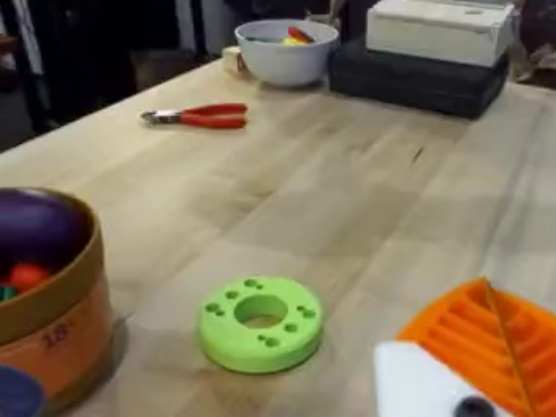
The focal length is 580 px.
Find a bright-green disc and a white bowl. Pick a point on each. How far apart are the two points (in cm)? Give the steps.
Bright-green disc: pixel (262, 314), depth ≈ 42.8 cm
White bowl: pixel (285, 67), depth ≈ 81.5 cm
Gap in the image plane ≈ 32.2 cm
Depth gap = 81.5 - 42.8 = 38.7 cm
Distance = √(gap in the image plane² + depth gap²) = √(32.2² + 38.7²) = 50.3 cm
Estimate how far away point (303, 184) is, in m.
0.613
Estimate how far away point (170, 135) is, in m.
0.706
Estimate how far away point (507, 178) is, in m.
0.646
